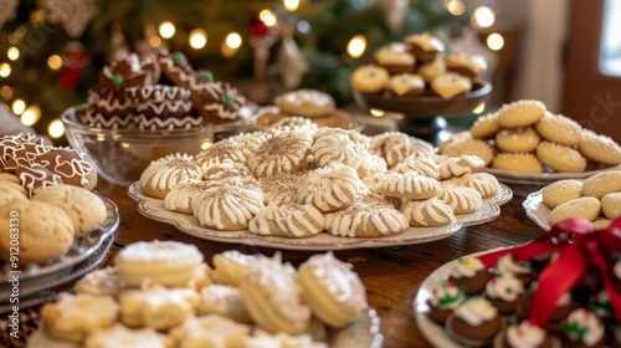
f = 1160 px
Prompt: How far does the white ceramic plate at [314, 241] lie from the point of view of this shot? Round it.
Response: Roughly 95 cm from the viewpoint.

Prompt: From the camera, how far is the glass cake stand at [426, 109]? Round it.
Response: Looks like 138 cm.

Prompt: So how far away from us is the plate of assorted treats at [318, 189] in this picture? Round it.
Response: About 99 cm.

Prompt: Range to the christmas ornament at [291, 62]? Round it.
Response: Somewhere near 200 cm.

